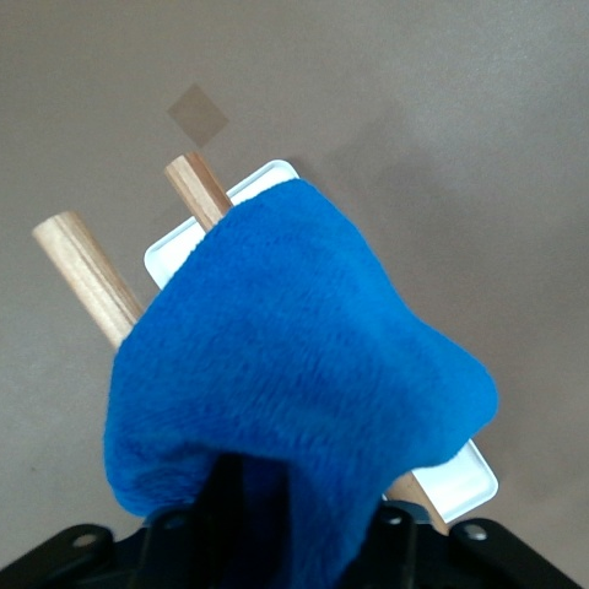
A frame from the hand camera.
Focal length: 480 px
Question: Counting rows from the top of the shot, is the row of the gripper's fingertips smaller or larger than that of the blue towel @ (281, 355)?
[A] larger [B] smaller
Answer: A

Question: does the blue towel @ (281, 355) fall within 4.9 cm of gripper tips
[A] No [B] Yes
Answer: A

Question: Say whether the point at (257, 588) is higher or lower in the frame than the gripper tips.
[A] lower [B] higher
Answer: A

